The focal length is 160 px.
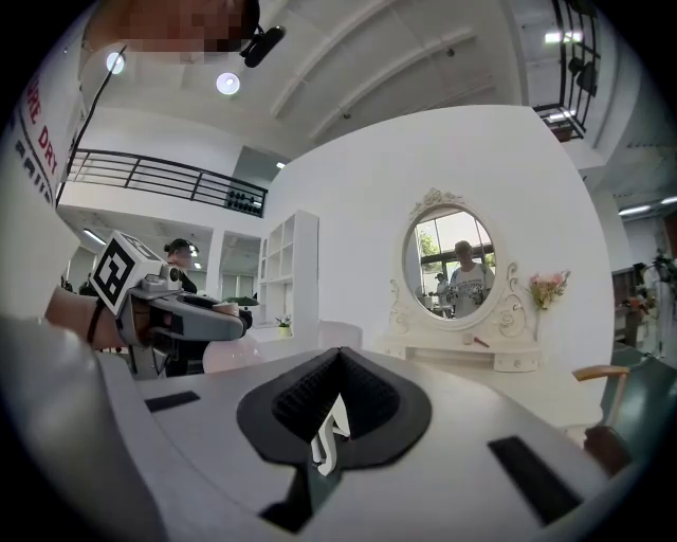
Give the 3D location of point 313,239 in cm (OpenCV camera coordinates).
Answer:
(-25.7, -28.5, 152.4)

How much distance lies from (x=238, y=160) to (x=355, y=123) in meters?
3.268

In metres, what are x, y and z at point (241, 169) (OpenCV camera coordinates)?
(-2.631, -2.654, 3.480)

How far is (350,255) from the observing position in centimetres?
120.9

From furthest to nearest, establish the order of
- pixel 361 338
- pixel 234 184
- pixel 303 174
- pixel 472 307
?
pixel 234 184, pixel 303 174, pixel 361 338, pixel 472 307

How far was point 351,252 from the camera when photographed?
3.941 ft

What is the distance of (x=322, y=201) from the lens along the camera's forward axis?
1.589 meters

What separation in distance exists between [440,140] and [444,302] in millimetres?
962

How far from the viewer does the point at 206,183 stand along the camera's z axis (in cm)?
268.7

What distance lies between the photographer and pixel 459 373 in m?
0.479

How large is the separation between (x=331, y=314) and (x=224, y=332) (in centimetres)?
121.1

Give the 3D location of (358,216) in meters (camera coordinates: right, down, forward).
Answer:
(0.137, -0.403, 1.184)

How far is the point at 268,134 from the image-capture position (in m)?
3.483

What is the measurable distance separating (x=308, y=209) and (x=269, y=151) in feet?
11.713

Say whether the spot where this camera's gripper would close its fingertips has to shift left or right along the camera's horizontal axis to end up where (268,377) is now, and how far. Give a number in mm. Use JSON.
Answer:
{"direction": "left", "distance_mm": 24}

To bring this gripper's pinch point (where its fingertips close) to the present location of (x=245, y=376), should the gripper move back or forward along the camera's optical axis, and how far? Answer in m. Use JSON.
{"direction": "back", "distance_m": 0.050}

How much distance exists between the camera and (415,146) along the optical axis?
2.799 ft

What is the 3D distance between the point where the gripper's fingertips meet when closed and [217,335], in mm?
118

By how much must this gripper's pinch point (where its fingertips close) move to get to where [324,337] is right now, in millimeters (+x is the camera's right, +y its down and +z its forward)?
(-131, 535, 1210)

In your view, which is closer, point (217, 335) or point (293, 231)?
point (217, 335)

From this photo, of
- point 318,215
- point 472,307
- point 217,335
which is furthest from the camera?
point 318,215

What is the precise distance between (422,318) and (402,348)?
0.186 metres

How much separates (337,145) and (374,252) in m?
1.403

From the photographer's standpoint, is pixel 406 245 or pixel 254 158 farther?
pixel 254 158

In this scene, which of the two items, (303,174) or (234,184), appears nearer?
(303,174)

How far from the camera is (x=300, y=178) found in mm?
2114

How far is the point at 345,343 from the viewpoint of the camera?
109.5 centimetres
